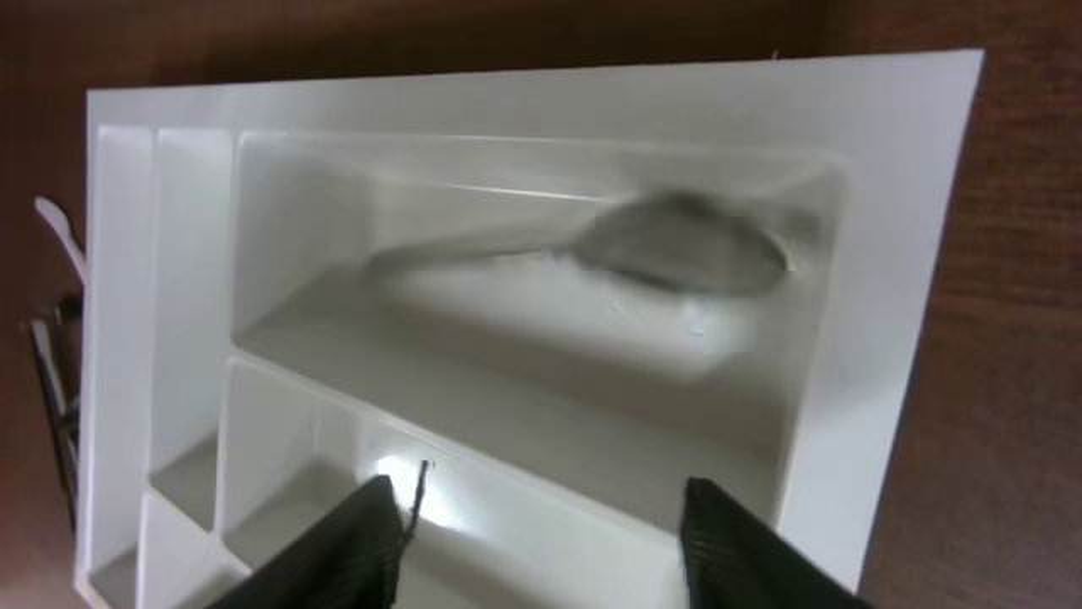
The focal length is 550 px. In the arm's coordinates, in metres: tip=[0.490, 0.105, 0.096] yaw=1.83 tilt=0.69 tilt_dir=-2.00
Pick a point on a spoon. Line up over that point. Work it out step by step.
Spoon: at (670, 242)
Where the gripper would land: (703, 405)
Error right in the image: about -0.010 m
Error up in the image: about 0.054 m
Image right, in the arm's axes = (cos(yaw), sin(yaw)) = (cos(1.83), sin(1.83)) = (-0.256, 0.967)
Image up, in the arm's axes = (-sin(yaw), cos(yaw)) = (-0.967, -0.256)
Move = error right * image right + error up * image up = -0.010 * (-0.256, 0.967) + 0.054 * (-0.967, -0.256) = (-0.050, -0.023) m
Target = tip + move = (0.490, 0.105) + (-0.050, -0.023) = (0.440, 0.082) m
Distance to move = sqrt((-0.050)^2 + (-0.023)^2) = 0.055 m
Lined up to begin with (within 0.02 m)? 0.055 >= 0.02, so no
